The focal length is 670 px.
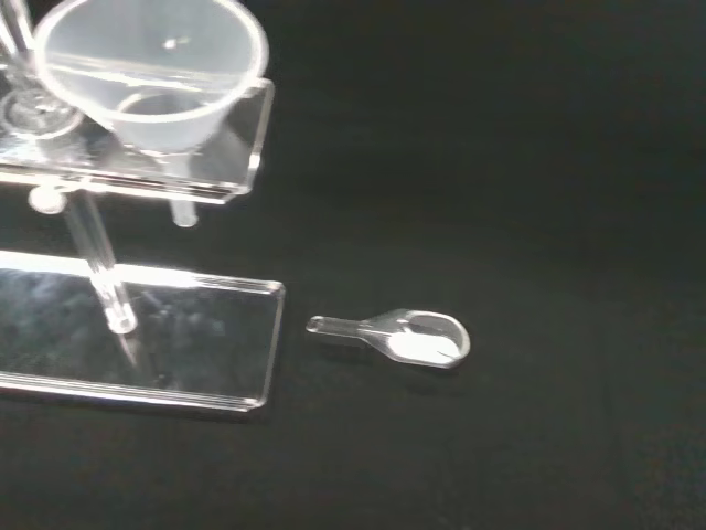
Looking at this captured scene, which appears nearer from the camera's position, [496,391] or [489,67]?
[496,391]

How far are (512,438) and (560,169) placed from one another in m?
0.254

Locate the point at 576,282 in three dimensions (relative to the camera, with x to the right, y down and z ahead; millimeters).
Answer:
(162, 12, 499)

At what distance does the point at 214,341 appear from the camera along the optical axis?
44.3cm

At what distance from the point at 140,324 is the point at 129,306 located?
0.023 metres

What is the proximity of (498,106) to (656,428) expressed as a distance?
315 mm

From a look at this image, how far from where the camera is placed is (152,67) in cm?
30.3

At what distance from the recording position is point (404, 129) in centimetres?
58.7

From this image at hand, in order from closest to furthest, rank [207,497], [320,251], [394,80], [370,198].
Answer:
[207,497] < [320,251] < [370,198] < [394,80]

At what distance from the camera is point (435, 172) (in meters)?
0.557

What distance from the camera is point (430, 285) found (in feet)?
1.595

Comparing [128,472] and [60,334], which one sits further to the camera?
[60,334]

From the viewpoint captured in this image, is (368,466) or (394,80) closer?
(368,466)

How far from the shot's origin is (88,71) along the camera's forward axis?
288 millimetres

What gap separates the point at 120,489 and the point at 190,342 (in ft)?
0.324

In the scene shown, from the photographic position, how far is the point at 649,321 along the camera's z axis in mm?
482

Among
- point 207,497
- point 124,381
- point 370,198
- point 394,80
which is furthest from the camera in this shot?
point 394,80

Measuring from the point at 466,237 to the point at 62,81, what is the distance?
1.060ft

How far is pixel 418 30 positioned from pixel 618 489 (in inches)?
18.47

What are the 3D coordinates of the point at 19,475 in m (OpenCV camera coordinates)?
(-0.189, 0.118, 0.382)

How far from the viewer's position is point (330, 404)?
1.389 ft

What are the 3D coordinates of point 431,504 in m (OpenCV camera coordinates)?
(0.044, 0.137, 0.391)

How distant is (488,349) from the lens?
0.457m
